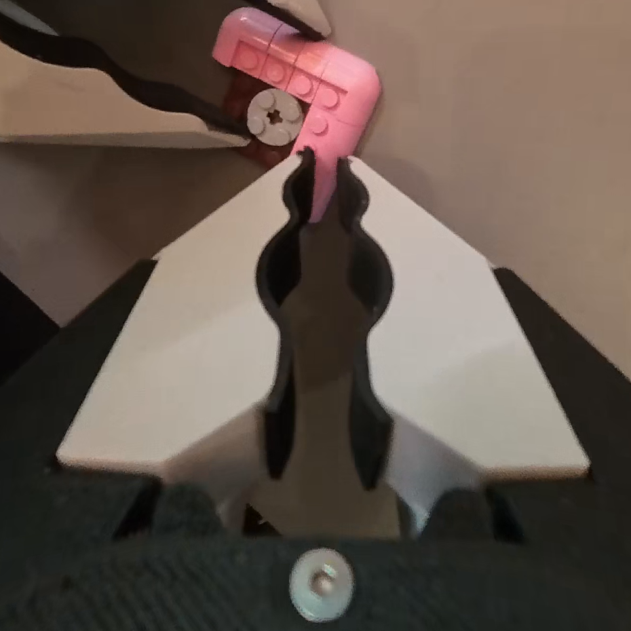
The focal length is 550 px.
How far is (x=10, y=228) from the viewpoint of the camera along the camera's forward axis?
192 millimetres

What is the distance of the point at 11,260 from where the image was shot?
199mm

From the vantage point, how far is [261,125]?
14.5 centimetres

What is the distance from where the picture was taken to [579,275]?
0.158 meters

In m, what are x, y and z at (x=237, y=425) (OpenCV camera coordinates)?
(-0.010, 0.012, 0.072)

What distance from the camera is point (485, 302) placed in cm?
8.7

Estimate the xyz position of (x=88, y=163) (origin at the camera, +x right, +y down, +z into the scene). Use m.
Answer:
(-0.074, -0.051, 0.172)

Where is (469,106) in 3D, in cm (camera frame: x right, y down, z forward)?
(4.2, -5.8, 13.9)

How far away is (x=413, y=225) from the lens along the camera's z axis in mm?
102

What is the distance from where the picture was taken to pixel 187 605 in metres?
0.055

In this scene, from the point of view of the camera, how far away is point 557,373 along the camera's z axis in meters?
0.077

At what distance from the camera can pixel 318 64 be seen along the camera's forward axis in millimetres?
133
